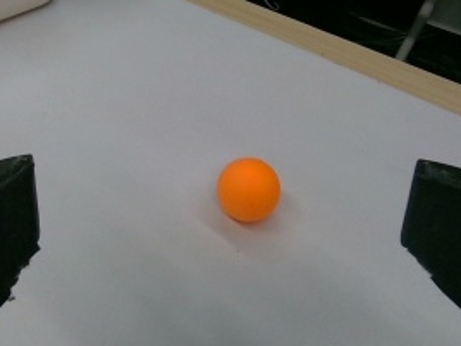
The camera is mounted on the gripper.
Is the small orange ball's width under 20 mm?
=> no
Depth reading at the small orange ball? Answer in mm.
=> I'd say 215 mm.
